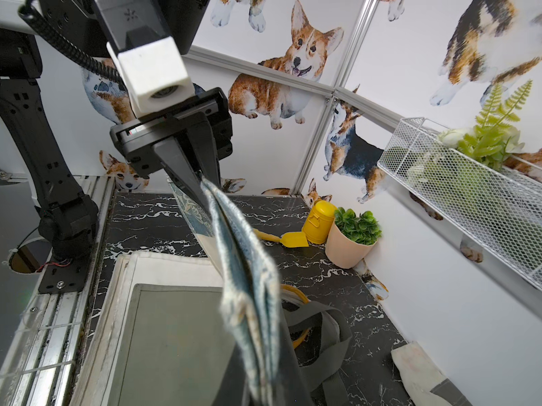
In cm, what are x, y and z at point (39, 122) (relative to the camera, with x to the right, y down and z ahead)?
(-38.4, -12.4, 36.7)

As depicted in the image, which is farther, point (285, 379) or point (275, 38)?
point (275, 38)

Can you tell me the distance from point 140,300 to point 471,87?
0.81 meters

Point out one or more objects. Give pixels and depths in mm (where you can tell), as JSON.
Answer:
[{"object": "yellow scoop", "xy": [287, 239], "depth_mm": 751}, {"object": "grey-handled bag", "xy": [322, 326], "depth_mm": 490}, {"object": "cloth", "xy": [245, 274]}]

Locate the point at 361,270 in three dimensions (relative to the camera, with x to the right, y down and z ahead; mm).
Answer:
(289, 203, 738)

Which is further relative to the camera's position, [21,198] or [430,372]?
[21,198]

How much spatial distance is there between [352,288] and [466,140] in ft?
1.46

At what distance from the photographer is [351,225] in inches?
26.20

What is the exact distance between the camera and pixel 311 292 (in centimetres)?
62.2

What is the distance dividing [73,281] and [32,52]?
384 millimetres

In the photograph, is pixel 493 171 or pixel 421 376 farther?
pixel 421 376

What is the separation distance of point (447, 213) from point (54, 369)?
727 mm

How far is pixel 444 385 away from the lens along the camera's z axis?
1.663 ft

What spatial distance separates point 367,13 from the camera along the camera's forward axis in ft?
2.40

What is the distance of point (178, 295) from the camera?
1.501 ft

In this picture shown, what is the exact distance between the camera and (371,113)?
2.356ft

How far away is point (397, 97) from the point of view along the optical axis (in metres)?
0.66

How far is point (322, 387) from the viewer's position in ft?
1.38
